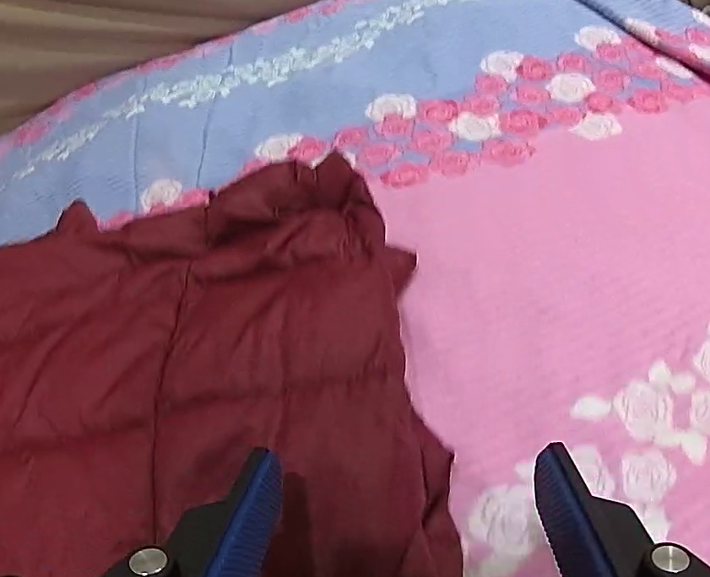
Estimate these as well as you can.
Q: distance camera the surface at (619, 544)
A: about 7.2 cm
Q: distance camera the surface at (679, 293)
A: about 20.4 cm
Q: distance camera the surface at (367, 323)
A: about 17.4 cm
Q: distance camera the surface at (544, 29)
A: about 40.3 cm
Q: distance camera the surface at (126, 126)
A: about 45.6 cm
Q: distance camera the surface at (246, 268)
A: about 20.4 cm
